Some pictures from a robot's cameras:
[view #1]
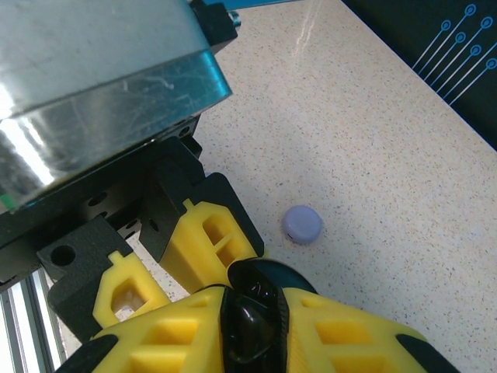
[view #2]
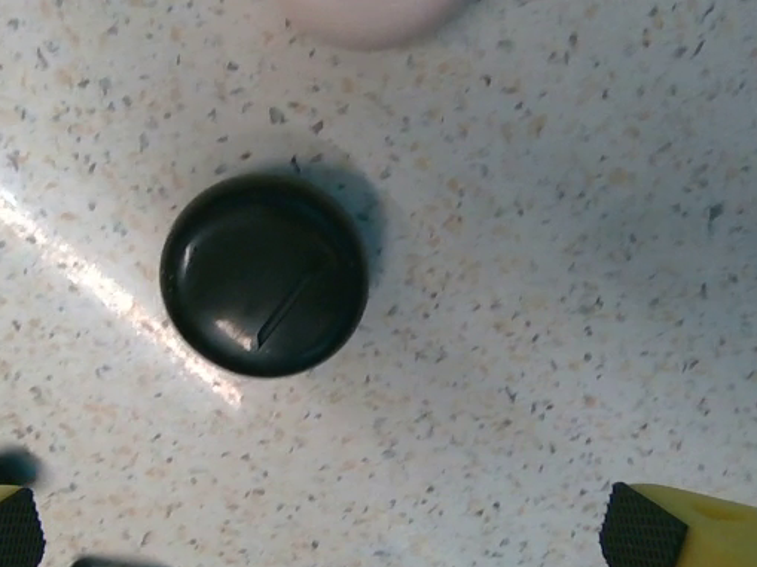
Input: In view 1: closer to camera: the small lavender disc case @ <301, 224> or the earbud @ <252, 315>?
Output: the earbud
